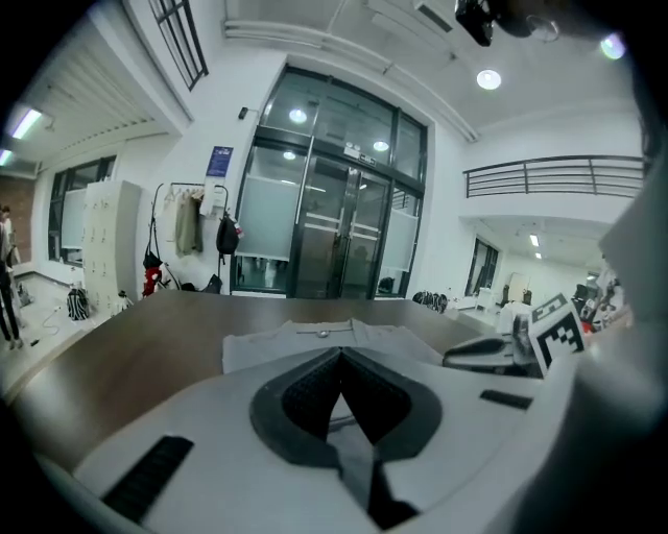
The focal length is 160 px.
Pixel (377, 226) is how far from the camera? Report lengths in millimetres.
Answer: 2902 millimetres
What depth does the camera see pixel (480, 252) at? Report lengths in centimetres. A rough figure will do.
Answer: 425 centimetres
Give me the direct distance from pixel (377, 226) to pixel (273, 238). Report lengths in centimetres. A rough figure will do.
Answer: 187 centimetres
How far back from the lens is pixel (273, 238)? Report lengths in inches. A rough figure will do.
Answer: 93 inches
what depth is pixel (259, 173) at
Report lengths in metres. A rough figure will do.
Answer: 2.09 metres
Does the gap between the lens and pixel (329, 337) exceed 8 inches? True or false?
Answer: true
